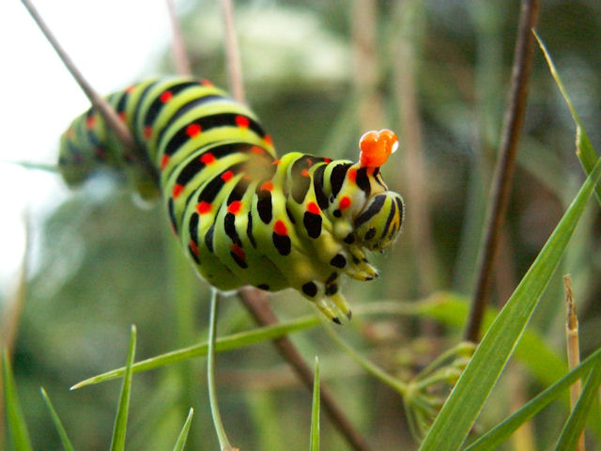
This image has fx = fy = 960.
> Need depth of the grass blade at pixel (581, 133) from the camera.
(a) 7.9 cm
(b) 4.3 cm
(a)
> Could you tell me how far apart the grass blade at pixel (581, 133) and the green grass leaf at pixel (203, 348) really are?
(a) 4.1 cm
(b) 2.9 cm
(a)
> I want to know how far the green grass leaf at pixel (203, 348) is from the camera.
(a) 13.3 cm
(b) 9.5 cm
(b)
